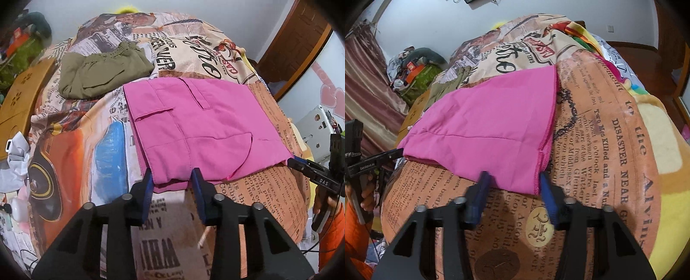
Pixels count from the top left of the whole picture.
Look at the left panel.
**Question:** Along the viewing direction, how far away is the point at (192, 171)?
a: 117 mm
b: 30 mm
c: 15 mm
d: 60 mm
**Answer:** a: 117 mm

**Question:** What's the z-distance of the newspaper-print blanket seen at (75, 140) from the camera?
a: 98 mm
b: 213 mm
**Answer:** b: 213 mm

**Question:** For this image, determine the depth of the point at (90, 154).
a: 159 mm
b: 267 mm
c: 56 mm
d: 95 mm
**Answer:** a: 159 mm

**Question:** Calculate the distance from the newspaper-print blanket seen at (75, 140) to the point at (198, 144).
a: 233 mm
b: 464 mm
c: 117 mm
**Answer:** a: 233 mm

